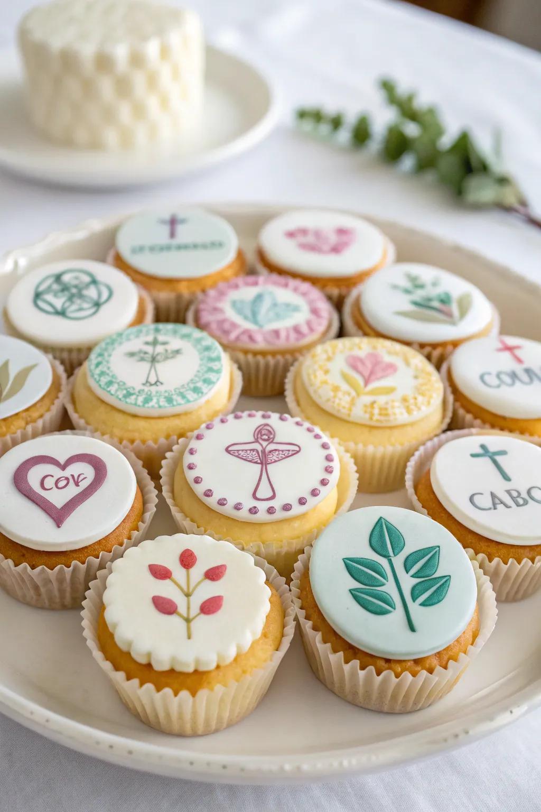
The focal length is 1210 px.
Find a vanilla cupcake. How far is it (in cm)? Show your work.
Location: (188, 631)
Endpoints: (84, 601), (280, 658)
Apparent span = √((280 − 84)² + (658 − 601)²) = 204 px
True span ≈ 6.9 cm
Distance = focal length × true span ÷ apparent span = 1210 × 6.9 ÷ 204 = 40.9 cm
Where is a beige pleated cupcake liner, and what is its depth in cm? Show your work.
Location: (183, 702)
Endpoints: (102, 670), (271, 680)
Apparent span = √((271 − 102)² + (680 − 670)²) = 169 px
True span ≈ 5.7 cm
Distance = focal length × true span ÷ apparent span = 1210 × 5.7 ÷ 169 = 40.8 cm
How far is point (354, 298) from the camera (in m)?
0.564
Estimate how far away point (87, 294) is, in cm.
54.1
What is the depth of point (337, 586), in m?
0.420
